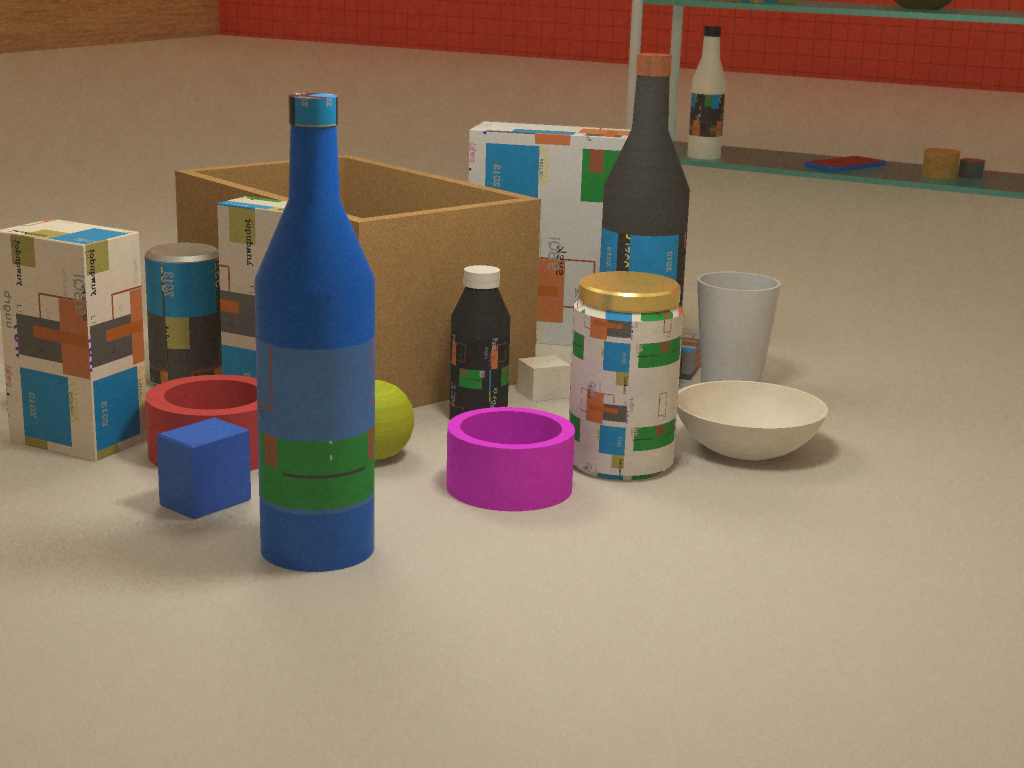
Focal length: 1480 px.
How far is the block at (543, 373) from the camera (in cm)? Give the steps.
Real size ≈ 4.0 cm
Opposite edges: (543, 356), (543, 400)
Size in the image = 400 − 356 = 44 px
Distance from the camera = focal length × real size ÷ size in the image = 1480 × 4.0 ÷ 44 = 134.5 cm
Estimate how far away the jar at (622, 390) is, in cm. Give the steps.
Real size ≈ 16.1 cm
Opposite edges: (617, 479), (631, 271)
Size in the image = √((631 − 617)² + (479 − 271)²) = 208 px
Distance from the camera = focal length × real size ÷ size in the image = 1480 × 16.1 ÷ 208 = 114.6 cm
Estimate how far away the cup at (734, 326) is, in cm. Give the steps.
Real size ≈ 6.4 cm
Opposite edges: (699, 327), (772, 326)
Size in the image = √((772 − 699)² + (327 − 326)²) = 73 px
Distance from the camera = focal length × real size ÷ size in the image = 1480 × 6.4 ÷ 73 = 129.8 cm
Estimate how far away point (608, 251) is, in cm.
130.4
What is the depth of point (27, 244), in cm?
111.4
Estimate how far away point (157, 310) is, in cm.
129.3
